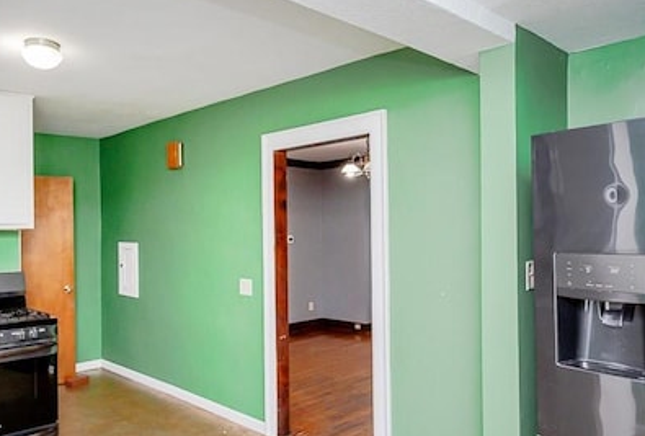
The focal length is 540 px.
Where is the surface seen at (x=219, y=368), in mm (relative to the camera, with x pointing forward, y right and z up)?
(4111, -809, -1179)

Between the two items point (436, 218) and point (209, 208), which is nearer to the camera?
point (436, 218)

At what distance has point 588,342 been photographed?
211cm

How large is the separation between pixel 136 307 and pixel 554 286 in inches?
153

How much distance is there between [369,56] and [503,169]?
1171 millimetres

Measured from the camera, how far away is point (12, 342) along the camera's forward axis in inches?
120

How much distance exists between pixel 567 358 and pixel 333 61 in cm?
202

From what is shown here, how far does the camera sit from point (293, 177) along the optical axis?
754cm

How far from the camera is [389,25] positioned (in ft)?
7.11

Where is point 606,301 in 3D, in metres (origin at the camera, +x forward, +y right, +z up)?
(2.00, 0.95, -0.29)

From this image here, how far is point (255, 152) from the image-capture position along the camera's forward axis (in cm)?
387

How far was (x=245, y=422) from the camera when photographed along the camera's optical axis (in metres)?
3.87

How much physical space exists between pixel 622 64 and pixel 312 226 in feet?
17.5

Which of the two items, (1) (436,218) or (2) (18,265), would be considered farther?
(2) (18,265)

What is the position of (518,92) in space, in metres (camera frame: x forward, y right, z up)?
(2.42, 0.79, 0.51)

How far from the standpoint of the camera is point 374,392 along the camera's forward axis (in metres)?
3.16

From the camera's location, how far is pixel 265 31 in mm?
2733

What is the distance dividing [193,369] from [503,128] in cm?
309

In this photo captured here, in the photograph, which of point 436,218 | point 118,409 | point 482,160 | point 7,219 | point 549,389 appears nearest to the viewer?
point 549,389

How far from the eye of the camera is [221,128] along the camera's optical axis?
13.5 feet

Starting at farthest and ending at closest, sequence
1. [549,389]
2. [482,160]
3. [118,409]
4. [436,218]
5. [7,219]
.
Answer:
1. [118,409]
2. [7,219]
3. [436,218]
4. [482,160]
5. [549,389]

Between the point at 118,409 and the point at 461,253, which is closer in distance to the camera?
the point at 461,253

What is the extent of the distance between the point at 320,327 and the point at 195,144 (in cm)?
418
